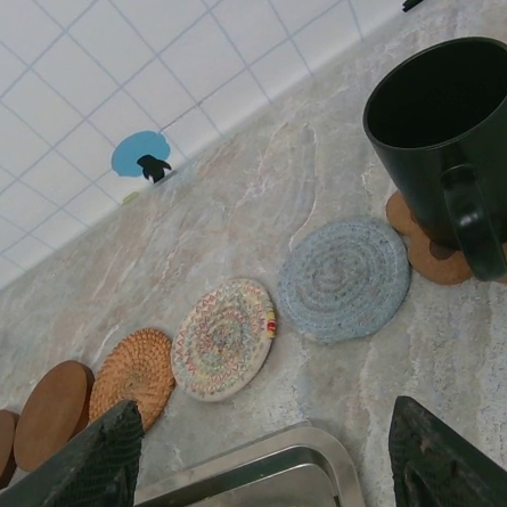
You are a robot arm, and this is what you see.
[request] From the viewpoint of the camera, is the woven tan coaster seen at <137, 374> to the right or left of the blue-grey coaster seen at <345, 280>?
[reply] left
[request] For the multicoloured coaster seen at <223, 337>, the stationary target, which direction must the woven tan coaster seen at <137, 374> be moved horizontally in the image?
[reply] right
[request] On screen, relative to the woven tan coaster seen at <137, 374>, is the blue-grey coaster seen at <345, 280> up or down?
[reply] up
